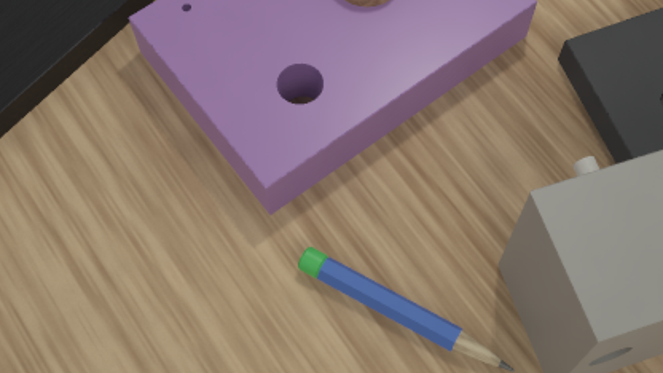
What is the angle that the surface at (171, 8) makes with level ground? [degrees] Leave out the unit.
0

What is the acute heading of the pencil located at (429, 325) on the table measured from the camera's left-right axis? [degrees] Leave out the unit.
30

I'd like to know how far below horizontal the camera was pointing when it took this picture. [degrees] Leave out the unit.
66

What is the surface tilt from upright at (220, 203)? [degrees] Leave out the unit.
90

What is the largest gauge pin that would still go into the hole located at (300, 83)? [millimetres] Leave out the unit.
20

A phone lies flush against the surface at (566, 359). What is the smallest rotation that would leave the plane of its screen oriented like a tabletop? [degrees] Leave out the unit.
90

